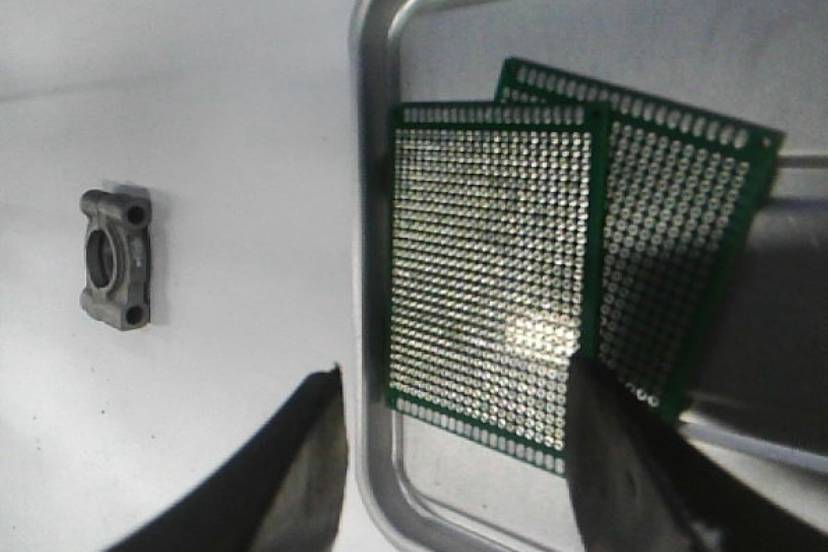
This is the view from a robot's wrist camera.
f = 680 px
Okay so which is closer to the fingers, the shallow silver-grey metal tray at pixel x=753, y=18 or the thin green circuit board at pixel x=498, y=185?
The thin green circuit board
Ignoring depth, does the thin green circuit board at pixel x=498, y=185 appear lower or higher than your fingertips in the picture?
Higher
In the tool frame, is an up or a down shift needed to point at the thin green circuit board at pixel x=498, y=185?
Up
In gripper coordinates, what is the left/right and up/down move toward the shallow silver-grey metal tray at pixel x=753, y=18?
Right: 5.1 cm, up: 6.3 cm
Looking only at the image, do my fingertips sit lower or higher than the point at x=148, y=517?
Higher
